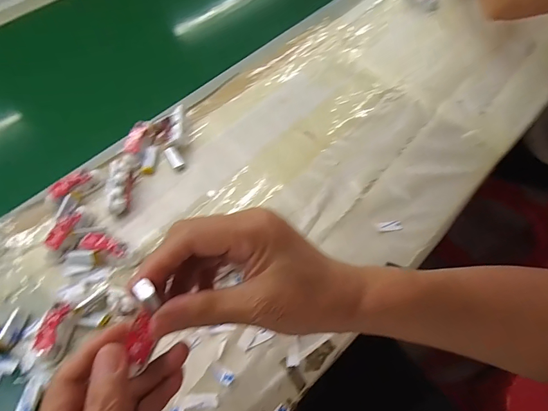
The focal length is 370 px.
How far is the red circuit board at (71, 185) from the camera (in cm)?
39.6
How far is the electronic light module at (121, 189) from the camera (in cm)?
40.6
